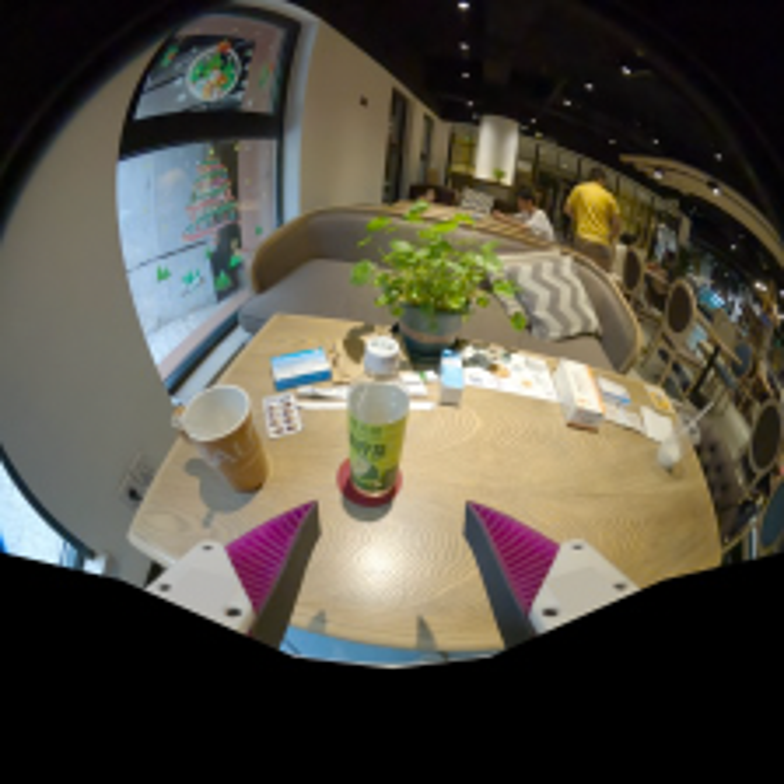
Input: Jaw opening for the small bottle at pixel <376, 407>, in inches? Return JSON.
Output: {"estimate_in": 2.2}
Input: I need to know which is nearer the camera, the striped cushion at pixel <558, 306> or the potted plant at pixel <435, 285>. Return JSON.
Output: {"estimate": "potted plant"}
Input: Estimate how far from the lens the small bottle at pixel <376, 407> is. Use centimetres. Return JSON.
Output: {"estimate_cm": 27.2}
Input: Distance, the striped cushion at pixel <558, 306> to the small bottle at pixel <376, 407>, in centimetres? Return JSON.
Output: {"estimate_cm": 125.5}
